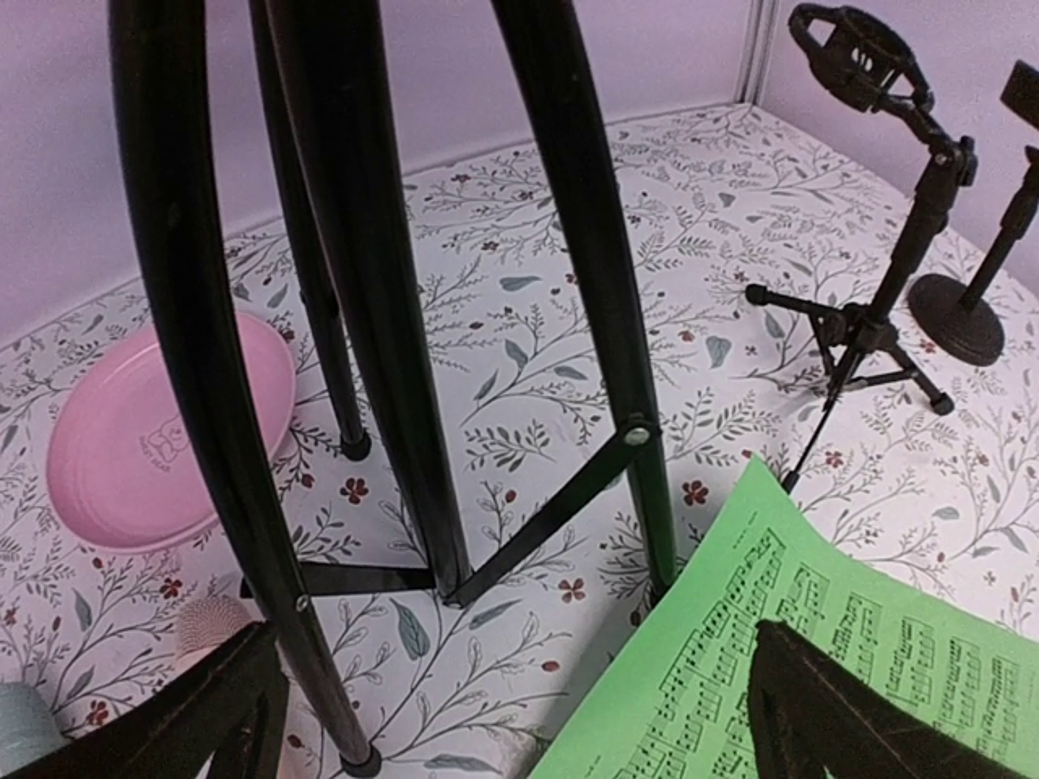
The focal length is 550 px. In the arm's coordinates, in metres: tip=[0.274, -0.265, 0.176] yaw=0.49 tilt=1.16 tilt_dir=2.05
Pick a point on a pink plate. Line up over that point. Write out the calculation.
Pink plate: at (124, 477)
Where the gripper would land: (511, 735)
Gap right in the picture ≈ -0.260 m
Gap up in the picture ≈ 0.129 m
Picture right, in the arm's axes = (cos(yaw), sin(yaw)) = (cos(0.49), sin(0.49)) = (0.882, 0.471)
Picture up, in the arm's axes = (-sin(yaw), cos(yaw)) = (-0.471, 0.882)
Move = gap right × picture right + gap up × picture up = -0.260 × (0.882, 0.471) + 0.129 × (-0.471, 0.882) = (-0.290, -0.009) m
Target = tip + move = (0.274, -0.265) + (-0.290, -0.009) = (-0.016, -0.274) m
Length of the move = √((-0.290)² + (-0.009)²) = 0.290 m
Lined up before the move (within 0.02 m)? 0.290 ≥ 0.02, so no
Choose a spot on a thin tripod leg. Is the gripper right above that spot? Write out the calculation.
Thin tripod leg: at (543, 36)
Where the gripper would land: (511, 735)
Gap right in the picture ≈ 0.004 m
Gap up in the picture ≈ 0.068 m
Picture right, in the arm's axes = (cos(yaw), sin(yaw)) = (cos(0.49), sin(0.49)) = (0.882, 0.471)
Picture up, in the arm's axes = (-sin(yaw), cos(yaw)) = (-0.471, 0.882)
Move = gap right × picture right + gap up × picture up = 0.004 × (0.882, 0.471) + 0.068 × (-0.471, 0.882) = (-0.029, 0.062) m
Target = tip + move = (0.274, -0.265) + (-0.029, 0.062) = (0.245, -0.203) m
Length of the move = √((-0.029)² + 0.062²) = 0.068 m
Lined up (within 0.02 m)? 0.068 ≥ 0.02, so no
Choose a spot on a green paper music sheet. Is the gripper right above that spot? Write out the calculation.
Green paper music sheet: at (666, 714)
Where the gripper would land: (511, 735)
Gap right in the picture ≈ 0.073 m
Gap up in the picture ≈ 0.005 m
Picture right, in the arm's axes = (cos(yaw), sin(yaw)) = (cos(0.49), sin(0.49)) = (0.882, 0.471)
Picture up, in the arm's axes = (-sin(yaw), cos(yaw)) = (-0.471, 0.882)
Move = gap right × picture right + gap up × picture up = 0.073 × (0.882, 0.471) + 0.005 × (-0.471, 0.882) = (0.062, 0.039) m
Target = tip + move = (0.274, -0.265) + (0.062, 0.039) = (0.336, -0.226) m
Length of the move = √(0.062² + 0.039²) = 0.073 m
Lined up (within 0.02 m)? 0.073 ≥ 0.02, so no
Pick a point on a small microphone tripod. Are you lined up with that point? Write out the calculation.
Small microphone tripod: at (864, 57)
Where the gripper would land: (511, 735)
Gap right in the picture ≈ 0.186 m
Gap up in the picture ≈ 0.251 m
Picture right, in the arm's axes = (cos(yaw), sin(yaw)) = (cos(0.49), sin(0.49)) = (0.882, 0.471)
Picture up, in the arm's axes = (-sin(yaw), cos(yaw)) = (-0.471, 0.882)
Move = gap right × picture right + gap up × picture up = 0.186 × (0.882, 0.471) + 0.251 × (-0.471, 0.882) = (0.046, 0.309) m
Target = tip + move = (0.274, -0.265) + (0.046, 0.309) = (0.320, 0.044) m
Length of the move = √(0.046² + 0.309²) = 0.312 m
Lined up (within 0.02 m)? 0.312 ≥ 0.02, so no
